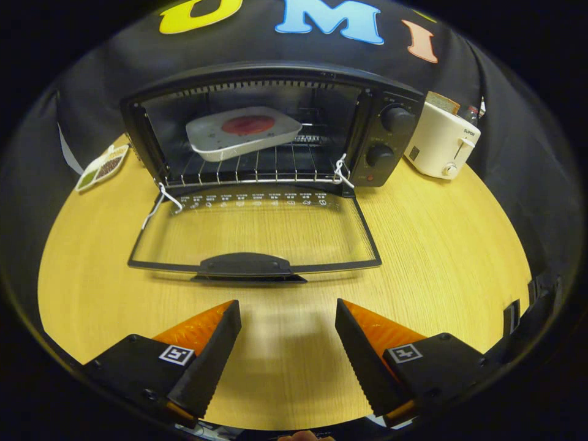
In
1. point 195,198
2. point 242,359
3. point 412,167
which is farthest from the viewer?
point 412,167

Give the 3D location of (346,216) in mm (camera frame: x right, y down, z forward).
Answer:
(71, -6, 260)

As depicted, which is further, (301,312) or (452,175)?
(452,175)

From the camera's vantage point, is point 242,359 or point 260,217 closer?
point 242,359

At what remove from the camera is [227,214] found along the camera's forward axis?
0.246m

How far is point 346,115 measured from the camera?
0.650 ft

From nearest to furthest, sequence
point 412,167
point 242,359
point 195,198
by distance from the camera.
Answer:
point 242,359
point 195,198
point 412,167

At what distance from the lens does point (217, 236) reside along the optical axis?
22.4 cm

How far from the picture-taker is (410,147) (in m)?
0.353

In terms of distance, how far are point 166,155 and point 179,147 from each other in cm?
4.2

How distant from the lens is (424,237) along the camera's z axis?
244 mm

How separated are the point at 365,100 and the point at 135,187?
1.327ft

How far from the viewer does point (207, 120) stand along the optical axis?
27.8 cm

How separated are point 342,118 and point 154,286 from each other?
1.086 feet

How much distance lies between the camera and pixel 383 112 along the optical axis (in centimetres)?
16.0

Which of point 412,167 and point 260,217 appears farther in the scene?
point 412,167

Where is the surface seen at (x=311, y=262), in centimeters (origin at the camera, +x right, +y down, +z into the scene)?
(1.9, 5.2, 21.0)

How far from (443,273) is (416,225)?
0.096 meters

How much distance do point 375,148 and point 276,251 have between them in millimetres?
179

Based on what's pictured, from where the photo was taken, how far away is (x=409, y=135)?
182 millimetres

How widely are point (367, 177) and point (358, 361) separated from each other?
0.795 ft

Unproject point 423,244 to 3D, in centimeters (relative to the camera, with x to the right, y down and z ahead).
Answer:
(18.6, 3.9, 23.7)

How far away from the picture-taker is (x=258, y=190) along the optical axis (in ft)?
0.868
